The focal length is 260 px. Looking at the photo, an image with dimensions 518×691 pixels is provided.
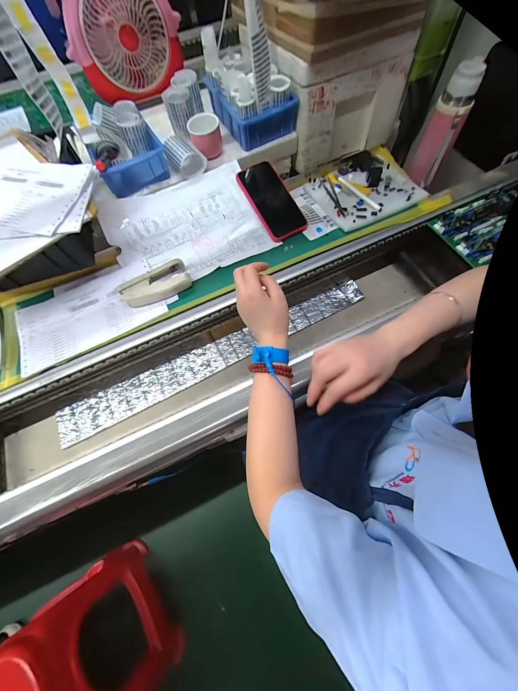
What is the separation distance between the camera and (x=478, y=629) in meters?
0.12

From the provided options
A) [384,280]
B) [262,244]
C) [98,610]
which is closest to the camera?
[262,244]

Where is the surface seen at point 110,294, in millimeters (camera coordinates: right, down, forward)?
(-265, -91, 473)

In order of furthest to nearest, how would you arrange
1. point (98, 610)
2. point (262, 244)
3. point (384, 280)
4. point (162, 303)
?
point (98, 610)
point (384, 280)
point (262, 244)
point (162, 303)

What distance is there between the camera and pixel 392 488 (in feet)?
0.77

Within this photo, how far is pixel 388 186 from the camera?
21.09 inches

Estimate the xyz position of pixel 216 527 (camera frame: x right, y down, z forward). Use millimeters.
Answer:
(-157, 677, 985)

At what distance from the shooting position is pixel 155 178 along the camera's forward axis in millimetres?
533

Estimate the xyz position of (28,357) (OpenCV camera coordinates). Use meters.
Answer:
(-0.368, 0.019, 0.423)

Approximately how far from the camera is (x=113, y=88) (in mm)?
638

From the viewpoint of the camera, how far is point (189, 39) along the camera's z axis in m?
0.84

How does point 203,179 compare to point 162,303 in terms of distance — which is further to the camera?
point 203,179

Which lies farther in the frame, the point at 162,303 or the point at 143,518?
the point at 143,518

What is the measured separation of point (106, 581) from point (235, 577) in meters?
0.42

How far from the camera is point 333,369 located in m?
0.31

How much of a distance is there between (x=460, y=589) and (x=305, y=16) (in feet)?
2.35

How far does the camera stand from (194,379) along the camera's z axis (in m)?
0.52

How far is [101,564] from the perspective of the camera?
2.697 feet

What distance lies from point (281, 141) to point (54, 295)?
1.827 feet

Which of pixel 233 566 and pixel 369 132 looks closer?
pixel 369 132

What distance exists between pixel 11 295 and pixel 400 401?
73.5 cm

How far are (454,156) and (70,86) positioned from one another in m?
0.81

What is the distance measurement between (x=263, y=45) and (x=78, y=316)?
552 millimetres
